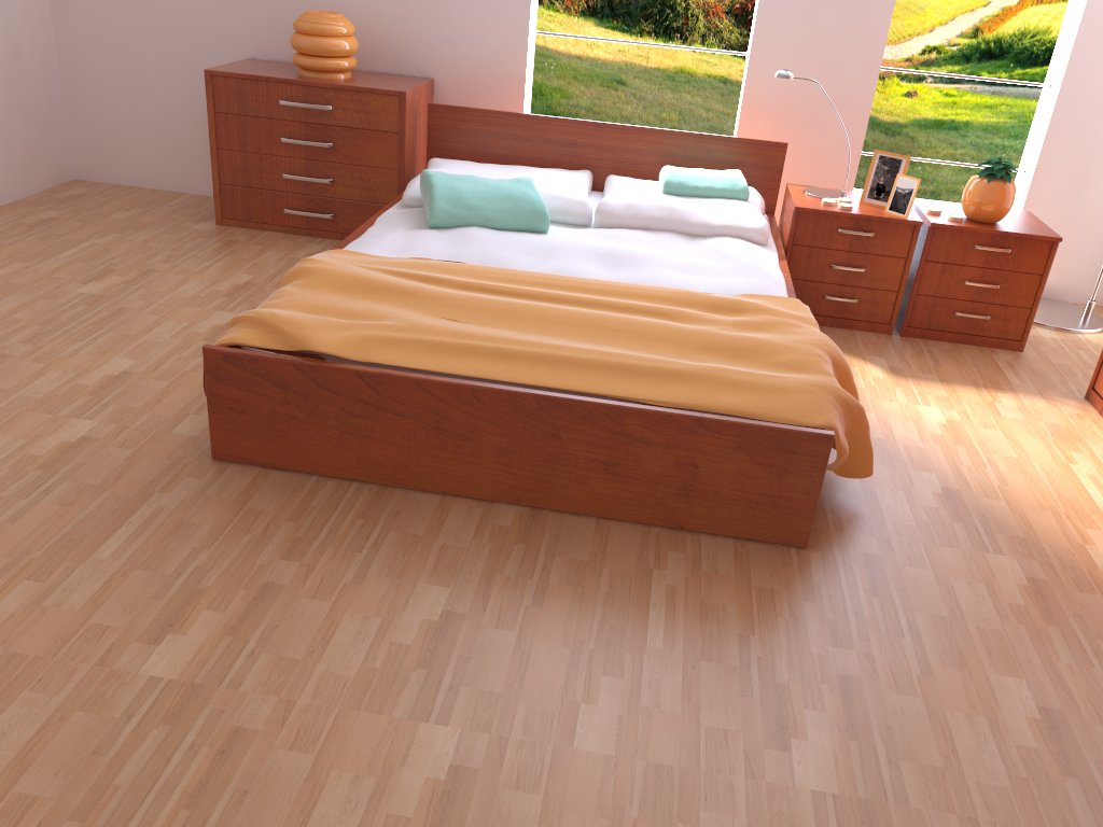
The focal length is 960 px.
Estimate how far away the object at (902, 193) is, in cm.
331.2
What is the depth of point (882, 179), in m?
3.381
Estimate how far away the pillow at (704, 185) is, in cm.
356.9
